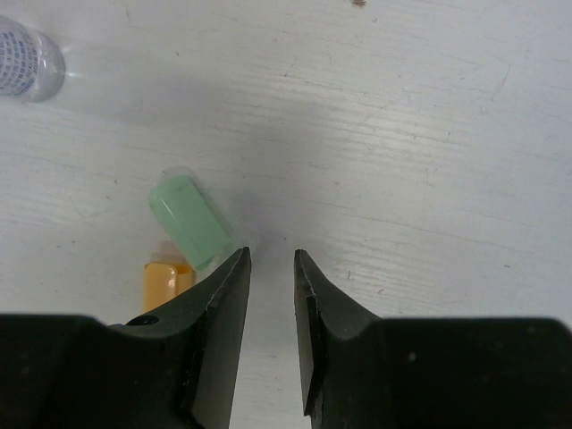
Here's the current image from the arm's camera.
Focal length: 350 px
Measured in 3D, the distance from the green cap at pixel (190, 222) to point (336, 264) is 7.6 cm.
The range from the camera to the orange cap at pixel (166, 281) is 16.7 cm.
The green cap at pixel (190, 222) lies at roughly 16.2 cm from the camera.
